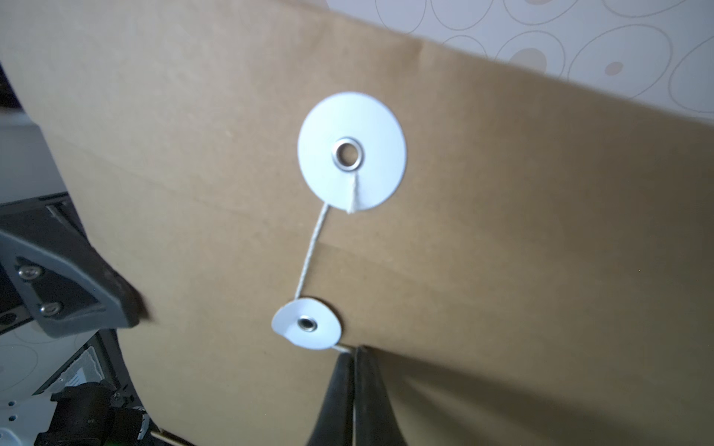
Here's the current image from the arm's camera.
depth order the spot at column 131, row 280 vs the spot at column 263, row 408 - farther ... spot at column 263, row 408
the spot at column 216, row 389 or the spot at column 115, row 160 farther away ... spot at column 216, row 389
spatial distance the spot at column 626, row 338 to the spot at column 216, row 389 (centimetres) ... 17.6
